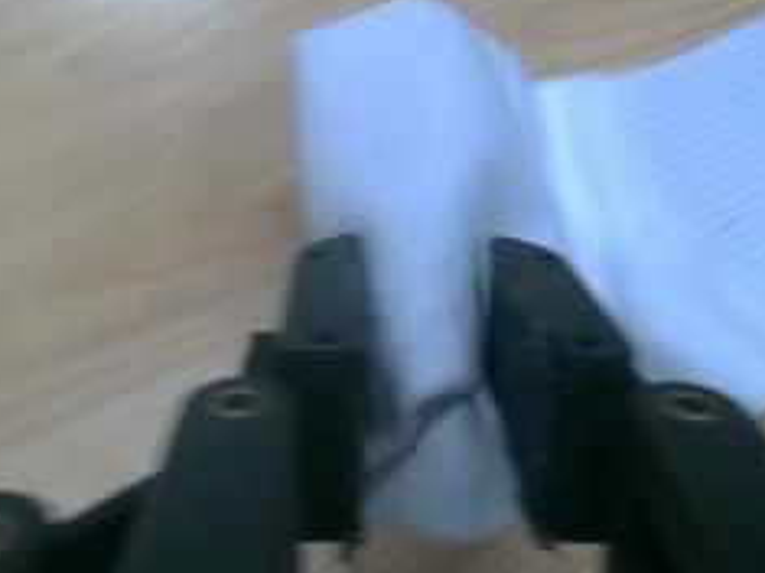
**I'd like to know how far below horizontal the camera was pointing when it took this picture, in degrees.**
66

